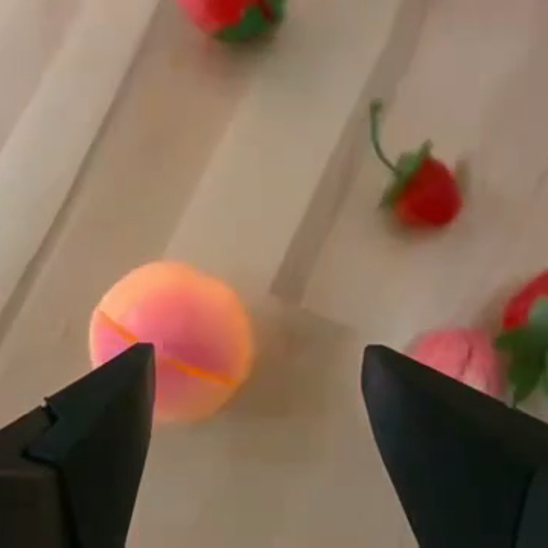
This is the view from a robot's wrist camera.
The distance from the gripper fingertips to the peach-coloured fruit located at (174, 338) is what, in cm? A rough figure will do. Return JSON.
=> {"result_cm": 5}
